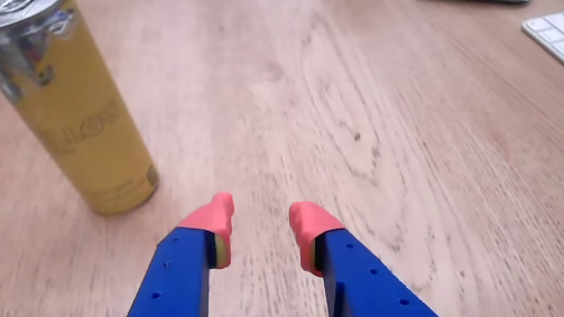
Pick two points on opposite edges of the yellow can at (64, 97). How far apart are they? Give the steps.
Real size ~ 5.1 cm
Opposite edges: (24, 120), (108, 73)
Size in the image = sqrt((108 - 24)**2 + (120 - 73)**2) = 96 px
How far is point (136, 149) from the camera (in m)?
0.251
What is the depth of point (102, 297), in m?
0.230
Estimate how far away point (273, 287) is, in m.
0.220
